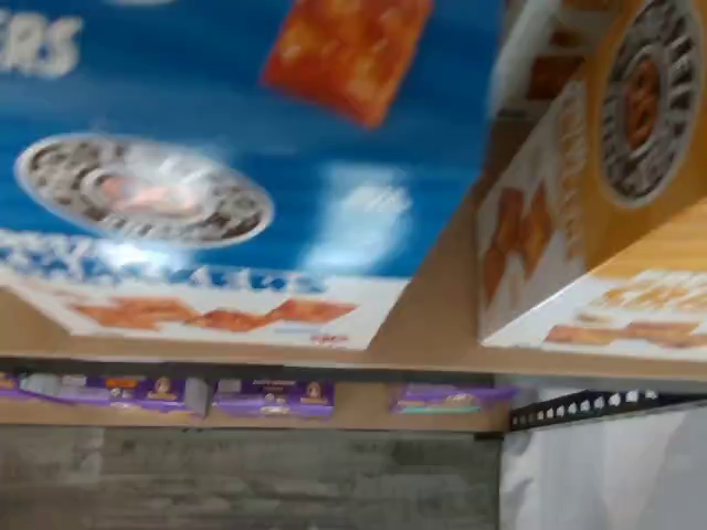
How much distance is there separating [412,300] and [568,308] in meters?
0.104

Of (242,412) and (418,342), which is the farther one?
(242,412)

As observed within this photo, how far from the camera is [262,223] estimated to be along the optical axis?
16.6cm

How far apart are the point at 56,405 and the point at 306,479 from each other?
0.373 m

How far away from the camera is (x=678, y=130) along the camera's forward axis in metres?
0.165

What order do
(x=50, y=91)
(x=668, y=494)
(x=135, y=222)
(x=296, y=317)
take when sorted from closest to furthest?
(x=50, y=91) < (x=135, y=222) < (x=296, y=317) < (x=668, y=494)

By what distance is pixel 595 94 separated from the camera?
219 mm

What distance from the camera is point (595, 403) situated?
0.718m

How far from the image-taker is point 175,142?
13.2cm

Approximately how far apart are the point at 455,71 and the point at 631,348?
0.227 metres

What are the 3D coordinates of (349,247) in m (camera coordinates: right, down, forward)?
(-0.004, -0.008, 0.178)

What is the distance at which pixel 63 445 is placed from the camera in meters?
0.996

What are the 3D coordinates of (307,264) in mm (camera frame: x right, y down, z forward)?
(-16, -4, 194)

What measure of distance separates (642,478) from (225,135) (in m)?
0.743

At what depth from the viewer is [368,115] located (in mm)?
128

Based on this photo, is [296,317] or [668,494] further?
[668,494]

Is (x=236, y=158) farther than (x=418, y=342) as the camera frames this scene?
No

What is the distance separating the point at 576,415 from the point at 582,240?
23.25 inches

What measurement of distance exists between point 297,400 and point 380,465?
315 millimetres

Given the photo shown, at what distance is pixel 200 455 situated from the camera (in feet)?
3.317

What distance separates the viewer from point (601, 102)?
214 millimetres

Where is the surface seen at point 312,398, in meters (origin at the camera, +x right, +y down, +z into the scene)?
(-0.059, 0.141, 0.774)

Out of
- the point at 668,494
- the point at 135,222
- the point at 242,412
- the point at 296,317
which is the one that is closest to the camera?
the point at 135,222
